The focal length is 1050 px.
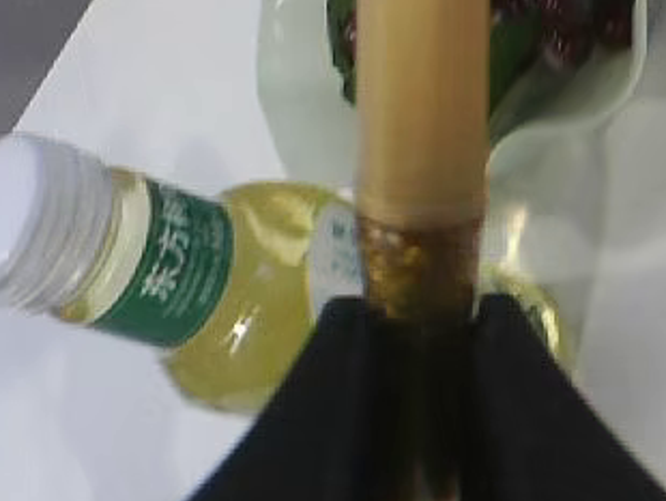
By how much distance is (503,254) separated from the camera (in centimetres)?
41.0

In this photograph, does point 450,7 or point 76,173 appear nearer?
point 450,7

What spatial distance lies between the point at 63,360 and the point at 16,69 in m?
0.649

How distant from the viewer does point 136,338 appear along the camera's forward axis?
0.286m

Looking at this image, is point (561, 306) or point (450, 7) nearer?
point (450, 7)

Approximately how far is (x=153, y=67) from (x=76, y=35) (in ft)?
0.391

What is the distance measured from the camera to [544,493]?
8.0 centimetres

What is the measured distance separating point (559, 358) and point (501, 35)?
0.387ft

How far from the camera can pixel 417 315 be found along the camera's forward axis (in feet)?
0.352

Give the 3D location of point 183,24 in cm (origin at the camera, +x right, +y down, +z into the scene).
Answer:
(-9.0, -13.5, 63.3)

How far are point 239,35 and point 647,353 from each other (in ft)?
1.052

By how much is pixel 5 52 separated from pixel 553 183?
895 millimetres

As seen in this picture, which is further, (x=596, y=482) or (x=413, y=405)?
(x=413, y=405)

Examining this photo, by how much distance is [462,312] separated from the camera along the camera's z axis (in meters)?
0.109

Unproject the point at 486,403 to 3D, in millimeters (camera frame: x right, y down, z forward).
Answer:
(14, 13, 95)

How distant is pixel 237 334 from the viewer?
0.950 ft

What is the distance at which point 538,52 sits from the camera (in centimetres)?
39.7

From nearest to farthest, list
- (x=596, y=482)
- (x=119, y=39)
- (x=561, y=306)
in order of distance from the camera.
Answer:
(x=596, y=482) < (x=561, y=306) < (x=119, y=39)

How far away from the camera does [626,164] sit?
379 mm

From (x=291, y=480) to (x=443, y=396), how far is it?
3.0cm

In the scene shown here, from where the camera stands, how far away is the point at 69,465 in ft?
1.898

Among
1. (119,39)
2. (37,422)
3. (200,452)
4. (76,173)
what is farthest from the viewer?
(119,39)

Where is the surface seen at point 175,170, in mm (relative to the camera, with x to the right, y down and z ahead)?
(-87, -44, 592)
